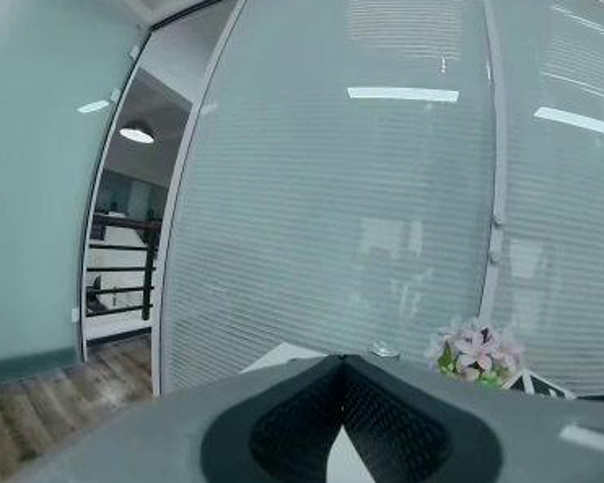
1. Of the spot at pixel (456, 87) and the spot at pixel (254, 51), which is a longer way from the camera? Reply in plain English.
In this photo, of the spot at pixel (456, 87) and the spot at pixel (254, 51), the more distant one is the spot at pixel (254, 51).
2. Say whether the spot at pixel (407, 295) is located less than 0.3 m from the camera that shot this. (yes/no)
no
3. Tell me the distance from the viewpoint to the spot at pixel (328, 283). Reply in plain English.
The camera is separated from the spot at pixel (328, 283) by 0.683 m.
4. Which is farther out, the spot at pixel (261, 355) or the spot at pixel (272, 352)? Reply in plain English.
Comparing how far the spot at pixel (261, 355) and the spot at pixel (272, 352) are from the camera, the farther is the spot at pixel (261, 355).
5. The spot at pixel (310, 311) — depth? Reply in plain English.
The z-distance from the camera to the spot at pixel (310, 311) is 0.698 m.
